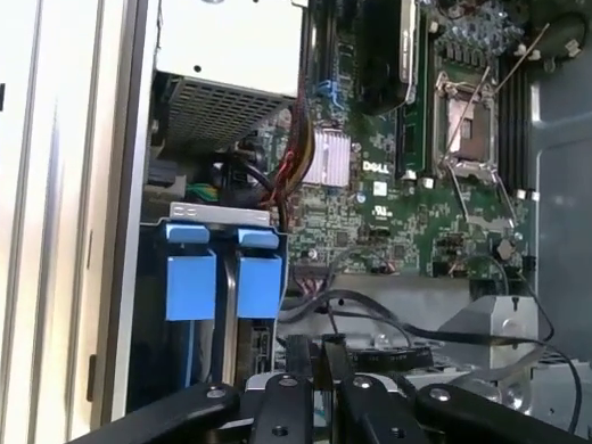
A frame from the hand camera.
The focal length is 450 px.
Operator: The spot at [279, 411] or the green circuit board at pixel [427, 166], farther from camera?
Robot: The green circuit board at pixel [427, 166]
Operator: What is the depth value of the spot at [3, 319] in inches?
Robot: 11.3 in
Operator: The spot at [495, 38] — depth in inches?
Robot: 17.8 in
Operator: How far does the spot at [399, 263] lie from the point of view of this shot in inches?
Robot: 15.6 in
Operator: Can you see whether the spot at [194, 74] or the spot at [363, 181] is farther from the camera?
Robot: The spot at [363, 181]
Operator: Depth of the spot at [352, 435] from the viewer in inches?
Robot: 3.8 in
